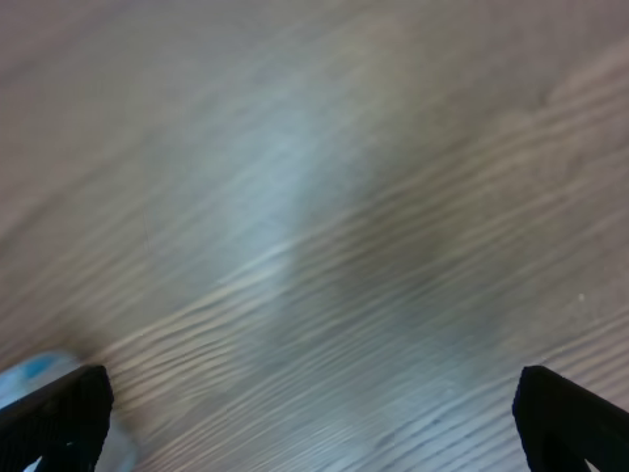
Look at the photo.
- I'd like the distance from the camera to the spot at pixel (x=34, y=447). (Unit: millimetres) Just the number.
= 71
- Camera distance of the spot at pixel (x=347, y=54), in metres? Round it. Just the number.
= 0.29
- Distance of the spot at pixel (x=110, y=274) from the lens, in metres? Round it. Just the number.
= 0.31
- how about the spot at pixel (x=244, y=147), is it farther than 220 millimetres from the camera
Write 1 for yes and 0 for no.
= 1
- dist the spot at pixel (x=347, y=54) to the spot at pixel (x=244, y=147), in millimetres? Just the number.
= 95
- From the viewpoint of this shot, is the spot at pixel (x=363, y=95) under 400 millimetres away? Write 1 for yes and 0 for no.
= 1
